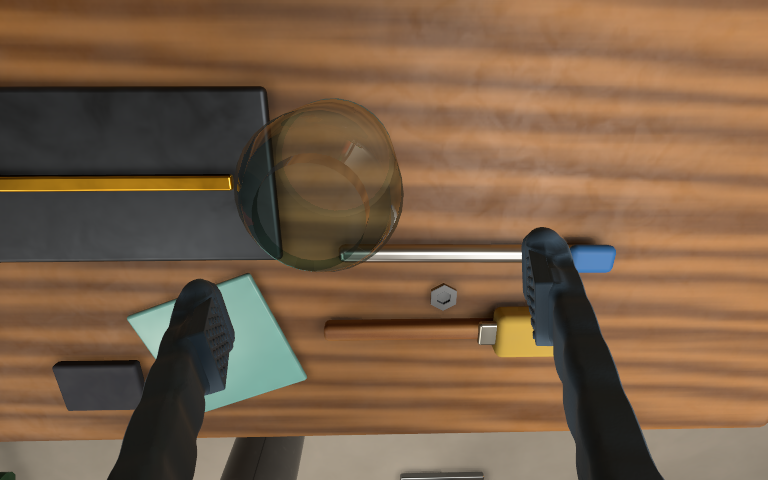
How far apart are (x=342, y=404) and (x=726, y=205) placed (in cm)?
50.9

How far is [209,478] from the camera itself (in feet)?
5.732

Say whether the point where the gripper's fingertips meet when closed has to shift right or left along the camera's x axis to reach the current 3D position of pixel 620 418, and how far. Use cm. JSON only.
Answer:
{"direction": "right", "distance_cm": 5.2}

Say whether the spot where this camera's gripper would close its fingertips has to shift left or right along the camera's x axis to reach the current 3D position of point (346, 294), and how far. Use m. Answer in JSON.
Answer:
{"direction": "left", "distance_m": 0.039}

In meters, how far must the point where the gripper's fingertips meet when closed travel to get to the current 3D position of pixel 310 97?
0.281

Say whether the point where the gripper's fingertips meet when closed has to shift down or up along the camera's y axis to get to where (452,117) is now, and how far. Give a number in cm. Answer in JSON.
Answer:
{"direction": "up", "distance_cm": 14.2}

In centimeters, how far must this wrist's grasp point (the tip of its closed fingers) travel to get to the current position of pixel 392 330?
31.1

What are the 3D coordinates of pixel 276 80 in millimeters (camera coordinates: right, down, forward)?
(-103, -152, 392)

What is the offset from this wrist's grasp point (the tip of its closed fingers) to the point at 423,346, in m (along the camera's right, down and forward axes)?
(0.054, 0.113, 0.334)

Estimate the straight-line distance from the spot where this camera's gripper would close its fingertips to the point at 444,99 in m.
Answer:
0.283

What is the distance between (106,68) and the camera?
385 millimetres

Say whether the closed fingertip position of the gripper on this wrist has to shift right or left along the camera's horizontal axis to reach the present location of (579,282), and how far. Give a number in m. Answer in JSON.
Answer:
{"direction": "right", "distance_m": 0.068}

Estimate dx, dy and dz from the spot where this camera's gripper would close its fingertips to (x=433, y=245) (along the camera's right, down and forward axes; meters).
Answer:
(0.059, -0.014, 0.273)

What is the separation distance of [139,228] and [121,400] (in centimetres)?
23.8

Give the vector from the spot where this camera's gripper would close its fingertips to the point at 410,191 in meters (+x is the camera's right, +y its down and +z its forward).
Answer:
(0.033, -0.071, 0.260)

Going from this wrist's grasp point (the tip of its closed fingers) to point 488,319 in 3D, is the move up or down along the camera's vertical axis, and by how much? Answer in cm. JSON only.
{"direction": "down", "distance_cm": 7.5}

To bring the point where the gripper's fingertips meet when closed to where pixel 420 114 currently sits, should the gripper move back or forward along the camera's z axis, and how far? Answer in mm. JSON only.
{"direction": "forward", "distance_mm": 231}

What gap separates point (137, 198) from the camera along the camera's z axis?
419mm

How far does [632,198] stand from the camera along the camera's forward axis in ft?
1.459

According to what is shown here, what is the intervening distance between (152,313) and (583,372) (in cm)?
49.4
